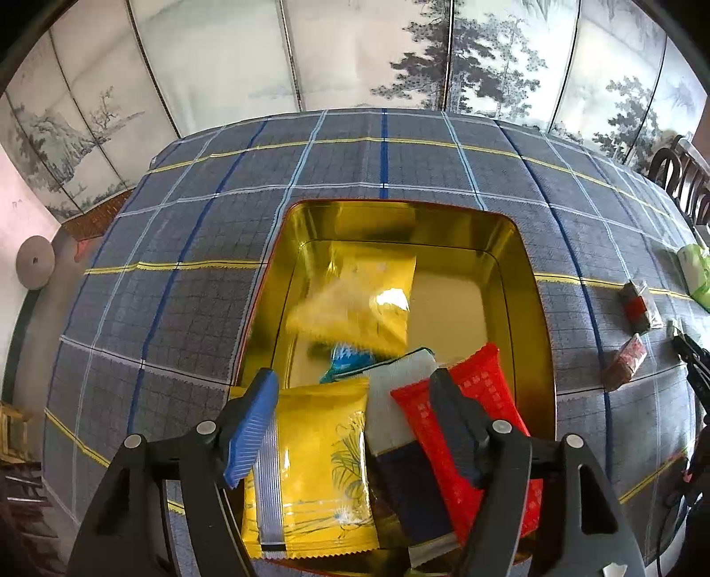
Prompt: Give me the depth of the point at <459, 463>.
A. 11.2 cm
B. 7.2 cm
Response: B

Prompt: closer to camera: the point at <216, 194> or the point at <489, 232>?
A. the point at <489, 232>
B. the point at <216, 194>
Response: A

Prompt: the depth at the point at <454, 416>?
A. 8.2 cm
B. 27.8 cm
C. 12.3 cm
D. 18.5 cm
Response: A

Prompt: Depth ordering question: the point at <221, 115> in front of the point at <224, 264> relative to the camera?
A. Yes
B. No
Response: B

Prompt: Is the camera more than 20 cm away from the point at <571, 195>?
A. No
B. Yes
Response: B

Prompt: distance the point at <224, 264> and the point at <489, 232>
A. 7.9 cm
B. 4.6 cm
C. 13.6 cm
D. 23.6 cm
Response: D

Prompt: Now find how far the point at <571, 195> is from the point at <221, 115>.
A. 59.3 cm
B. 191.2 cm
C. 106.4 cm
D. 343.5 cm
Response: C

